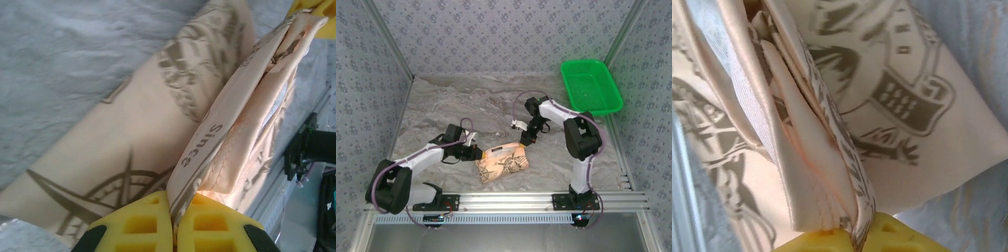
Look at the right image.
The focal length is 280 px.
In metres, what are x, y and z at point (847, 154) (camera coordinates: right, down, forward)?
(0.002, 0.009, 0.085)

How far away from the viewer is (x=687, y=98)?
136 millimetres

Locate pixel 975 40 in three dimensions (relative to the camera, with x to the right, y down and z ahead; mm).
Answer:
(57, -36, 112)

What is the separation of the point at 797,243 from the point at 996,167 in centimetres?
8.7

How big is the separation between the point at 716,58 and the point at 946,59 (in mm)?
91

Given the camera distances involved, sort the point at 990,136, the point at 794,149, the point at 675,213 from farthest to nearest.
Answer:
the point at 675,213 → the point at 990,136 → the point at 794,149

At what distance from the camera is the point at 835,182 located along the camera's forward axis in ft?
0.27

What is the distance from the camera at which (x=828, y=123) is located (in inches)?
3.38

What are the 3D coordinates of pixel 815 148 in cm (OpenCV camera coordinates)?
(-0.7, 0.7, 8.1)

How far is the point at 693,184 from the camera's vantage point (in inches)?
9.71

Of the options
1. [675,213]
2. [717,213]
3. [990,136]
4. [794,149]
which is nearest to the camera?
[794,149]

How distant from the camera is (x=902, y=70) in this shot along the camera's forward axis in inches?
4.38

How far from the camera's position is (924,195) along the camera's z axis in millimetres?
115

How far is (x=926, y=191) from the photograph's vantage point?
115 millimetres

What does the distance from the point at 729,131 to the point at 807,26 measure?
0.191 ft

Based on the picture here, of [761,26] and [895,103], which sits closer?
[761,26]

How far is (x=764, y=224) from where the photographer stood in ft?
0.41

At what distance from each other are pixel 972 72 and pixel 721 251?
23.0cm

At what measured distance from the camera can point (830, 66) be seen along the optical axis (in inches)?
4.61

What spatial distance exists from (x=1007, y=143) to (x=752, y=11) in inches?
4.07

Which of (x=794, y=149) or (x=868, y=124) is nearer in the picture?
(x=794, y=149)

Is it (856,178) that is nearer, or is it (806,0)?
(856,178)

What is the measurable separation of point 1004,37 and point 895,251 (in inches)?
3.64
